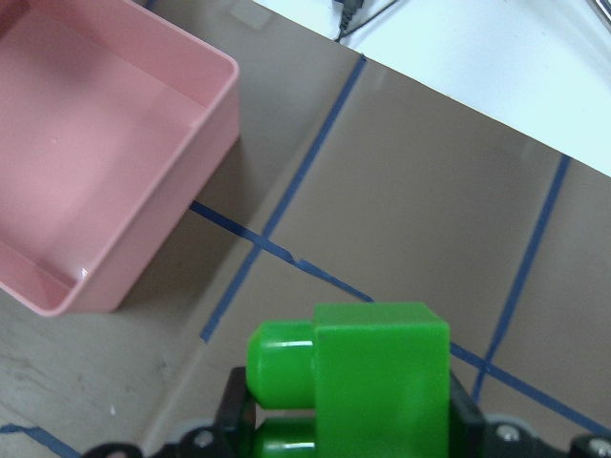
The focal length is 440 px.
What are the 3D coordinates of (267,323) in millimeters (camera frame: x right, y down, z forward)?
(-13, 31, 143)

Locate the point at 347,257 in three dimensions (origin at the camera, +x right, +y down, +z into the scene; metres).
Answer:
(0.038, 0.027, 0.425)

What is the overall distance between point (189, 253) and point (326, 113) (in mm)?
201

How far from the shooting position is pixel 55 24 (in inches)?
19.14

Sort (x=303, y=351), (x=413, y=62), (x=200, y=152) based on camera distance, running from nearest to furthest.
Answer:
(x=303, y=351)
(x=200, y=152)
(x=413, y=62)

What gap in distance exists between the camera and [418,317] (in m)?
0.132

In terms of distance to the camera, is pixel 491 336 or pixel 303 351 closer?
pixel 303 351

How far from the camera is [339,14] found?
53.5 centimetres

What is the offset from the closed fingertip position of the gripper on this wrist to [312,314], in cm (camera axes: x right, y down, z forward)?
(-0.7, 2.1, 24.9)

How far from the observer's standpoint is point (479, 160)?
0.457m

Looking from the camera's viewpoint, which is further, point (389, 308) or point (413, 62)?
point (413, 62)

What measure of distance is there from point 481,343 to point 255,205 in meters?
0.248

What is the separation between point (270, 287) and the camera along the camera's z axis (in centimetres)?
41.6

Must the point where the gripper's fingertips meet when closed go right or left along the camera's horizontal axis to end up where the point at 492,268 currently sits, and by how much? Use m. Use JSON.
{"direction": "right", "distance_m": 0.165}

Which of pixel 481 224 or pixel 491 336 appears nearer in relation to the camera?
pixel 491 336

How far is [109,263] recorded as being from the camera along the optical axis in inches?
12.60

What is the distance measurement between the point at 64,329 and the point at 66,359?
26 millimetres

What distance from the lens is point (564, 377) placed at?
399mm

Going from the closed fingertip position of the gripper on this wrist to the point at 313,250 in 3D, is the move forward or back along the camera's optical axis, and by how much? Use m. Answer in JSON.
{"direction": "forward", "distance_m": 0.266}

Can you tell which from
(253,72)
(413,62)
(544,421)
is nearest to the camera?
(544,421)

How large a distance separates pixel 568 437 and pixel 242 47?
1.629 feet

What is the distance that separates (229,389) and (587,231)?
1.405 ft

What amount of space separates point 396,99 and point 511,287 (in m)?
0.223

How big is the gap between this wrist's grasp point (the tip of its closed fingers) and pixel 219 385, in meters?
0.260

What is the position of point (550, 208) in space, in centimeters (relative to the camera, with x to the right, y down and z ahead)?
(24.3, -2.1, 44.4)

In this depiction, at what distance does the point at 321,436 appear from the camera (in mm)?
127

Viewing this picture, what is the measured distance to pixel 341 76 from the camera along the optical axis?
480mm
